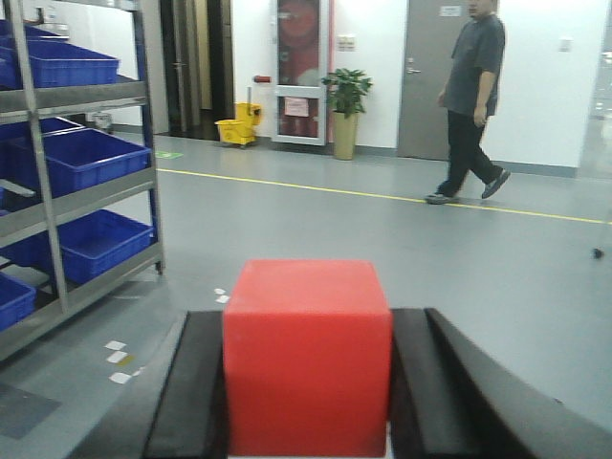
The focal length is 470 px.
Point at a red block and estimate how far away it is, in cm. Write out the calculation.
Pixel: (309, 327)
Endpoints: (224, 358), (389, 358)
Apparent span = 389 - 224 = 165 px
Physical span ~ 3.2 cm
Distance from the camera = focal length * physical span / apparent span = 470 * 3.2 / 165 = 9.1 cm
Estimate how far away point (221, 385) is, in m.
0.09
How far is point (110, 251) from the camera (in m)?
2.06
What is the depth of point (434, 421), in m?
0.08
